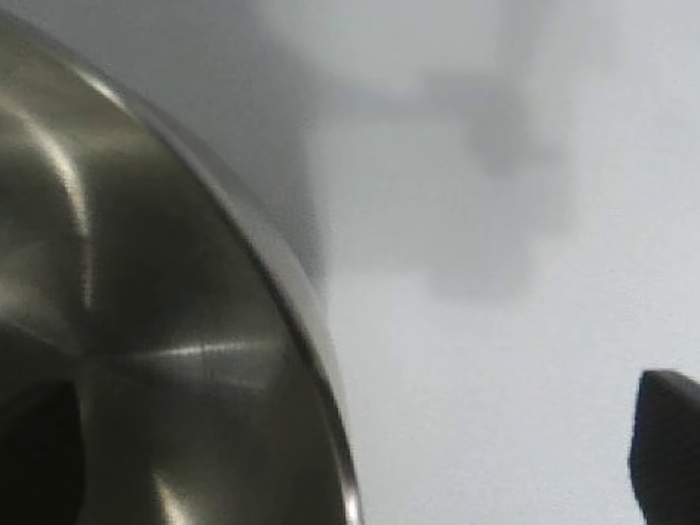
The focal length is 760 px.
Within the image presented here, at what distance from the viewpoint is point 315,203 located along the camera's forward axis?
0.214 metres

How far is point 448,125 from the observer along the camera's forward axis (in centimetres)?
20.6

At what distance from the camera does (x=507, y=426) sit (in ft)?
0.696

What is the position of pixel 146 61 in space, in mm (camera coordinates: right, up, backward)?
(-59, 58, -217)

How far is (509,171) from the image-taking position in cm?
20.5

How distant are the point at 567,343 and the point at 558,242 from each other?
0.090ft

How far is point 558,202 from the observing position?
0.669 ft

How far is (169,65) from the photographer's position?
0.709ft

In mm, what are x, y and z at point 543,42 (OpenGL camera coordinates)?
(51, 58, -200)

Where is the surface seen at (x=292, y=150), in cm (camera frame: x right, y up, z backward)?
(-1.6, 3.2, -21.3)

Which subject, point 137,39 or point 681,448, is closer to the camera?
point 681,448

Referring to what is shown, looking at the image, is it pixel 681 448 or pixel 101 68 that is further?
pixel 101 68

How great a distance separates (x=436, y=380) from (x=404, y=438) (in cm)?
1.9

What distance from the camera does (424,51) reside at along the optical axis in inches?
8.07

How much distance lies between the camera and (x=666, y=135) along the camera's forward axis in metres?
0.198

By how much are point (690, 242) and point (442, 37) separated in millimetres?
84

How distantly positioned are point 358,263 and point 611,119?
0.078 meters

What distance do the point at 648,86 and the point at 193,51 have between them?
0.406 feet

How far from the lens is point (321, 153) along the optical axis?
21.2 centimetres
